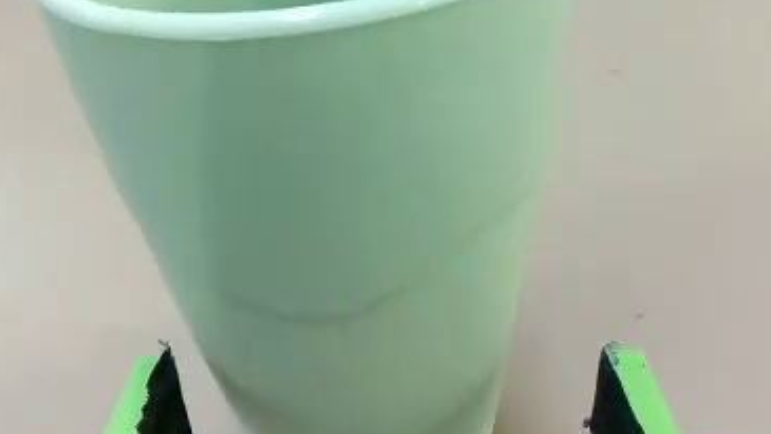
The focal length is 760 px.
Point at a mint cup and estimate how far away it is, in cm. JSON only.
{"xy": [289, 57], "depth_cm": 8.5}
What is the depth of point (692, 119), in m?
0.324
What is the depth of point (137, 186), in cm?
10.8
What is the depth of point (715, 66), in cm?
35.6
